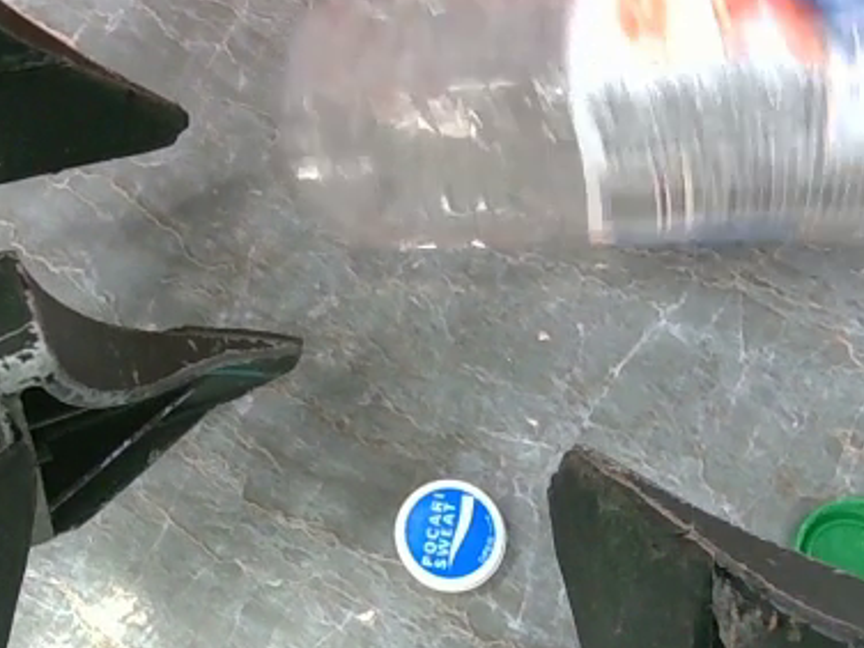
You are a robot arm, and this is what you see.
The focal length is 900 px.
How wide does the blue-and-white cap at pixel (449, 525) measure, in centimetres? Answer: 2.9
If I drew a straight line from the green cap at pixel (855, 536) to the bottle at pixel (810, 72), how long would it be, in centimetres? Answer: 12.2
